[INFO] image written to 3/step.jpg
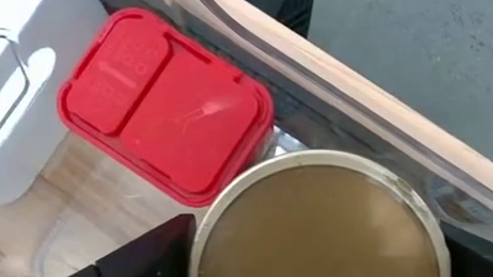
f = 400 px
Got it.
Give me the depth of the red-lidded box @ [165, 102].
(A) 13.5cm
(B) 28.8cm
(A)
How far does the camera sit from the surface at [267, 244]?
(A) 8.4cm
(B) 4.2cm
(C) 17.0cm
(A)
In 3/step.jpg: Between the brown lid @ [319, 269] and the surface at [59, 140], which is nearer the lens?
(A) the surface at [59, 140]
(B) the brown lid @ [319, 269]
(B)
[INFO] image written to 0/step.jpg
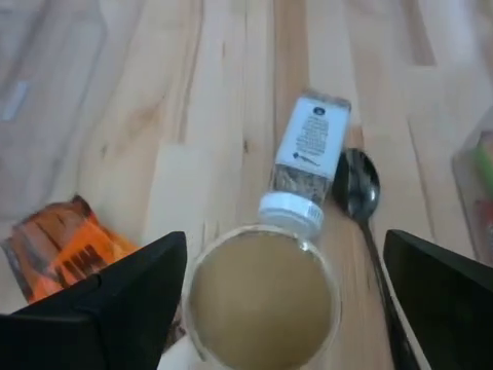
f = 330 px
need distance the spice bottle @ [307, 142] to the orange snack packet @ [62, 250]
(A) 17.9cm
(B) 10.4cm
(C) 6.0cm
(A)
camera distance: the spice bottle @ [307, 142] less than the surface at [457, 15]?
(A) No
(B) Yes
(B)
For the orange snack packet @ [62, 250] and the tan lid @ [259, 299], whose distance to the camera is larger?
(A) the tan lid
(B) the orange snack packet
(B)
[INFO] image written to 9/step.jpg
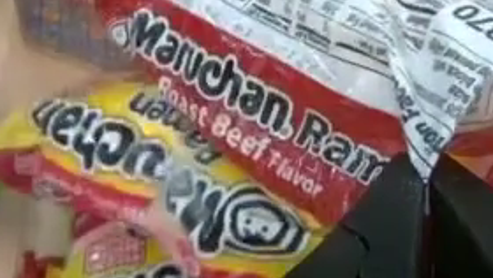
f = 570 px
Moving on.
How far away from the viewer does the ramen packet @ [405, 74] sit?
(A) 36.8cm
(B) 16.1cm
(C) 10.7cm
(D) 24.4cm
(C)
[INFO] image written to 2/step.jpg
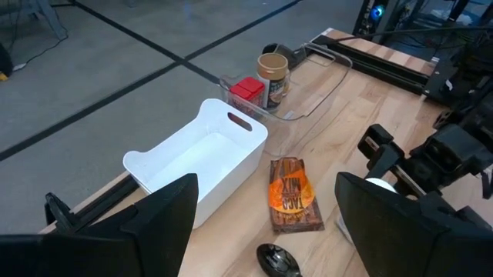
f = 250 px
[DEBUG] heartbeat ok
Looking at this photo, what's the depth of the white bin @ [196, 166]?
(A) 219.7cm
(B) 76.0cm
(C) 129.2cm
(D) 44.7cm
(D)
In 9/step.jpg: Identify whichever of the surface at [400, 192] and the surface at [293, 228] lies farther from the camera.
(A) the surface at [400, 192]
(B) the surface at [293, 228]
(B)
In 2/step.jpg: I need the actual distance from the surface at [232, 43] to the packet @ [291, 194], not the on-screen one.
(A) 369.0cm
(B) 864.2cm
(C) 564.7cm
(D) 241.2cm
(D)
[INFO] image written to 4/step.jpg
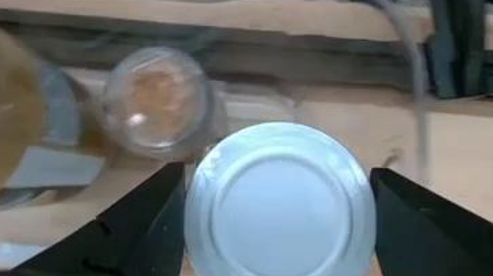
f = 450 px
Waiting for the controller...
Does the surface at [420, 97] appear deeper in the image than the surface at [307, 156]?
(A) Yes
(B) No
(A)
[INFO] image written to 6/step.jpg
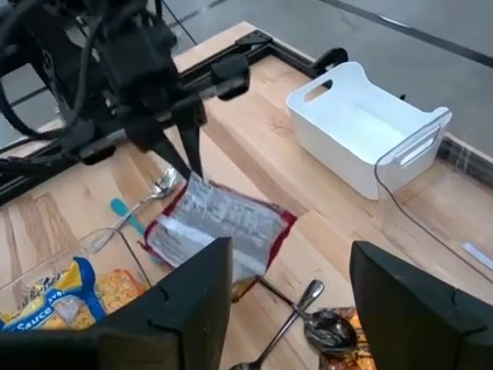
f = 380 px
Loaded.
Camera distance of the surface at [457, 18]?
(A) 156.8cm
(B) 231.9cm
(B)
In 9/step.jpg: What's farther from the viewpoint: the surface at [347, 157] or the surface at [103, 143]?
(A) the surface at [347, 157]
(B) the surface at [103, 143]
(B)
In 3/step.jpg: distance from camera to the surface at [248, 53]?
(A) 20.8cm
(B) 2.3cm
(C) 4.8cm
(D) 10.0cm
(A)
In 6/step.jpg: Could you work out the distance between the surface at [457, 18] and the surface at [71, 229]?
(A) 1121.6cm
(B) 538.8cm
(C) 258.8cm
(C)
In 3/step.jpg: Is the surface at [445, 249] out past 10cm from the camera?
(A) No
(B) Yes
(A)
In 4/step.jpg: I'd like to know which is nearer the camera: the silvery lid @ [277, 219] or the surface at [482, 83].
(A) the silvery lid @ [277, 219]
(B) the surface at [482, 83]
(A)
